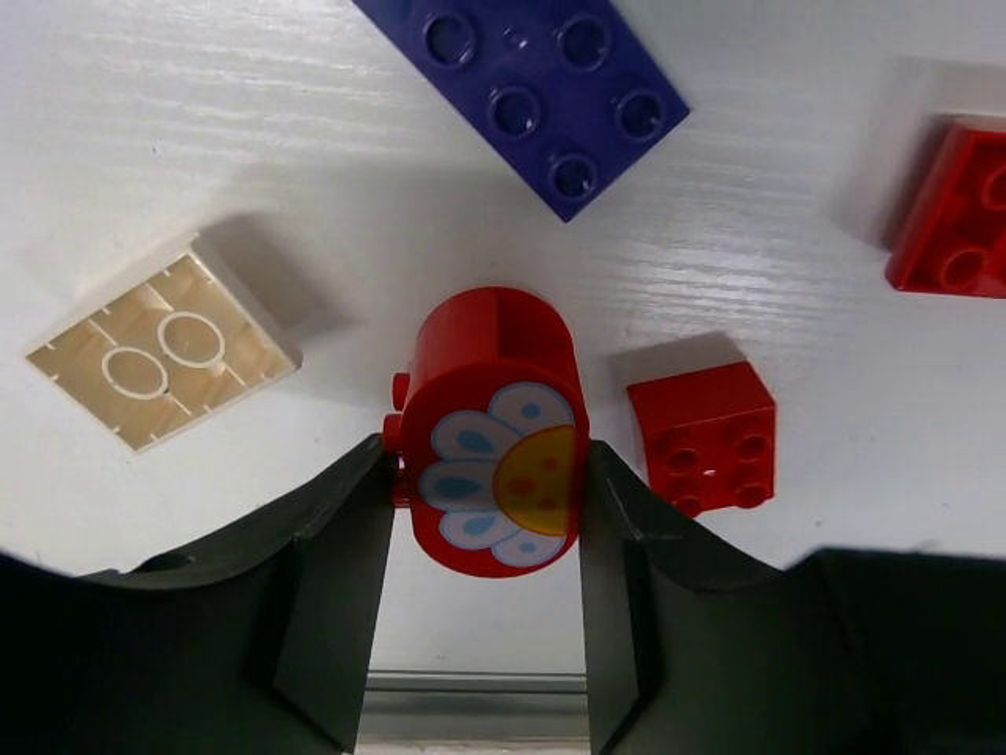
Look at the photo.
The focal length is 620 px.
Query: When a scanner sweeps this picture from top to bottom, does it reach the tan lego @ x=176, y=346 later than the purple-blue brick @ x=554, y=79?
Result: Yes.
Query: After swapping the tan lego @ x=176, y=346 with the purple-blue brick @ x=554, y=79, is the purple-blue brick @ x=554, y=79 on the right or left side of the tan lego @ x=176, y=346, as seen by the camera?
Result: Left.
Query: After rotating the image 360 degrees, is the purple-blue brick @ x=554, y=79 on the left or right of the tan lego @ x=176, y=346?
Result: Right.
